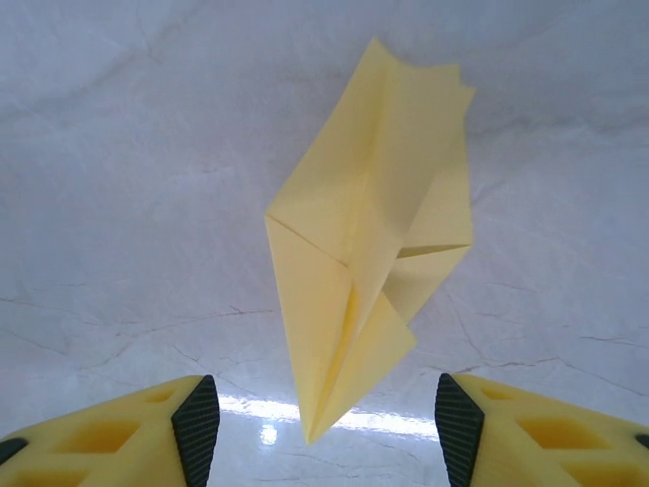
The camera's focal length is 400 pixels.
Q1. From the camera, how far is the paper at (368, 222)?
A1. About 20.0 cm from the camera.

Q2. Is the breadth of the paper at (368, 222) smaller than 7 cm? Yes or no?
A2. No.

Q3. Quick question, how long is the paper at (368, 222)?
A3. Around 17.8 cm, longest side.

